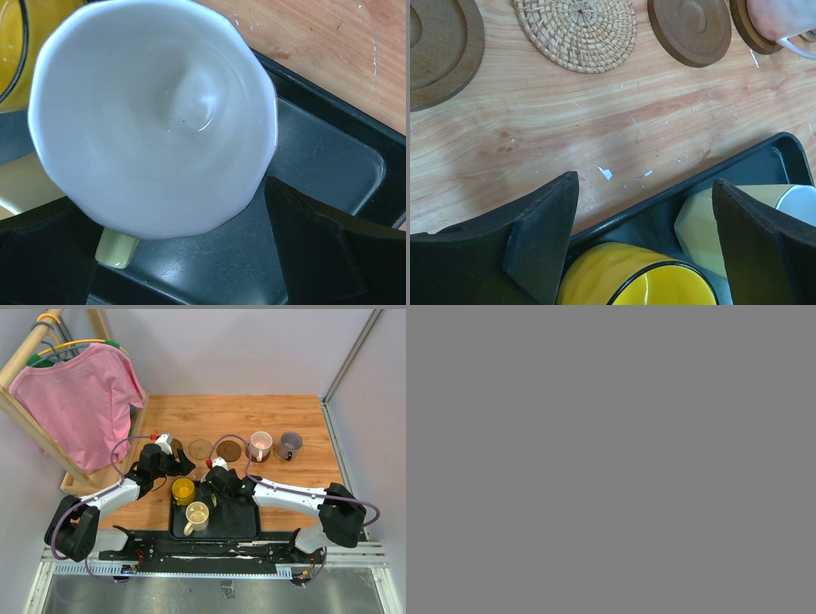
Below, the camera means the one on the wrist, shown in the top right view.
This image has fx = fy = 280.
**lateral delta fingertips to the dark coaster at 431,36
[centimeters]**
13.9 cm left.

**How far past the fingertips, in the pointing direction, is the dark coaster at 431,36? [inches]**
3.3 in.

